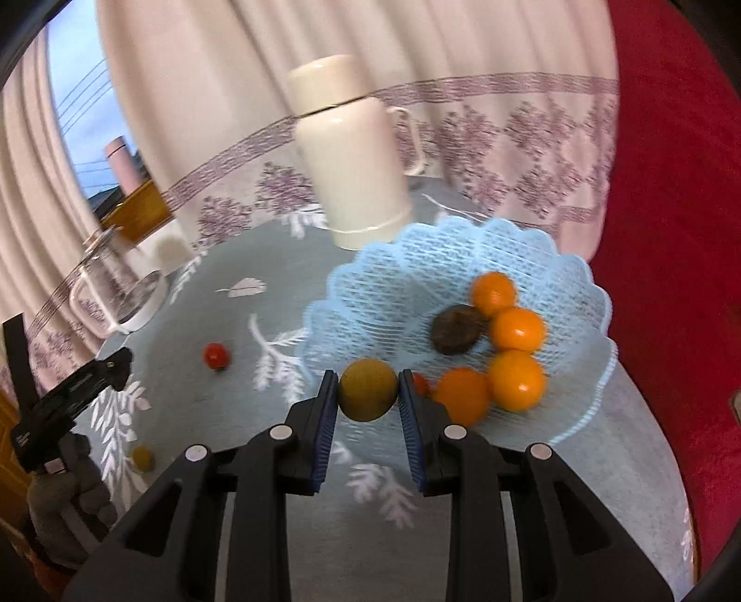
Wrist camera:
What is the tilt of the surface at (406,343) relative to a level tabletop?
about 4 degrees
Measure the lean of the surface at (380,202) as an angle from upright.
about 5 degrees
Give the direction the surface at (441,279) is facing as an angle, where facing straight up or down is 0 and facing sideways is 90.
about 39 degrees
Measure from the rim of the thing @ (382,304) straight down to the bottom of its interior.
about 2.0 inches
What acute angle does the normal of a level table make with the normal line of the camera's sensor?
about 48 degrees
